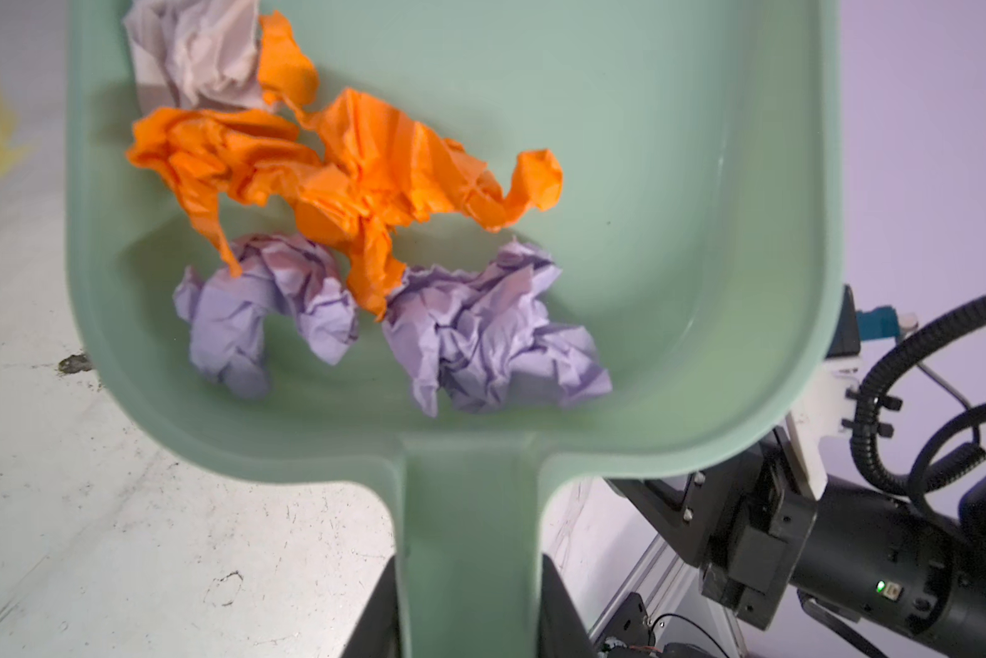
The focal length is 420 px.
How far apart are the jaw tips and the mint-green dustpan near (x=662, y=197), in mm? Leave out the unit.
93
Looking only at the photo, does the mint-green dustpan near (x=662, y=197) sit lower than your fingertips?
no
